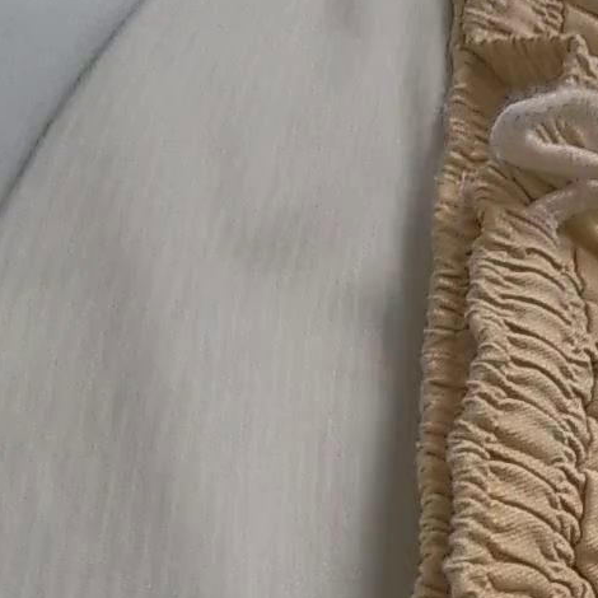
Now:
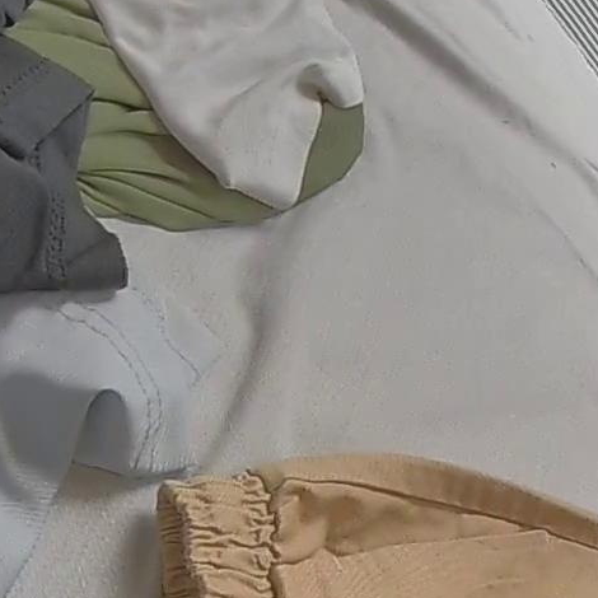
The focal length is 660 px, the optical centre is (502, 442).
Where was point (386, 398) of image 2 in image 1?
out of view
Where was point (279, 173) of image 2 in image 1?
out of view
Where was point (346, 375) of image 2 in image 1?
out of view
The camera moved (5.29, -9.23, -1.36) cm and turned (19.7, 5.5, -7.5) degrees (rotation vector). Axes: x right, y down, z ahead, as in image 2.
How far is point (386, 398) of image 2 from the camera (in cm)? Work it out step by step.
In image 1: out of view, so can't triangulate
Depth ~ 27.4 cm
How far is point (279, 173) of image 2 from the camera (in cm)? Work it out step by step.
In image 1: out of view, so can't triangulate
Depth ~ 24.9 cm
